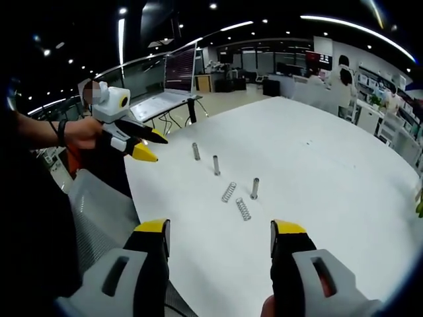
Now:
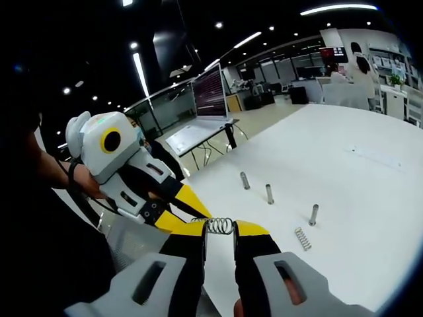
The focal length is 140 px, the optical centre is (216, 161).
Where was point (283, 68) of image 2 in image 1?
[263, 59]
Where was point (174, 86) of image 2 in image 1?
[149, 57]
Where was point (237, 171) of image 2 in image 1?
[191, 142]
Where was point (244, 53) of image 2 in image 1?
[229, 38]
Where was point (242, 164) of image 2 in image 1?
[198, 138]
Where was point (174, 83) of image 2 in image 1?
[151, 54]
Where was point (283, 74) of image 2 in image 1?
[261, 65]
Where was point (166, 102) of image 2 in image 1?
[138, 72]
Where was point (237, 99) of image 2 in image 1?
[209, 79]
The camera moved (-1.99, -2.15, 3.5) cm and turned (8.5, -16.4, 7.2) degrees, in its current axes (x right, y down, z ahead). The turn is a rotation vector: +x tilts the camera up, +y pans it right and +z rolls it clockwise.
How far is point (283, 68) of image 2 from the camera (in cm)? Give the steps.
In image 1: (263, 59)
Lens distortion: too large to triangulate
Depth ≈ 410.9 cm
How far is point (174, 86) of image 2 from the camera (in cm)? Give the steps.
In image 1: (149, 57)
Lens distortion: too large to triangulate
Depth ≈ 515.4 cm
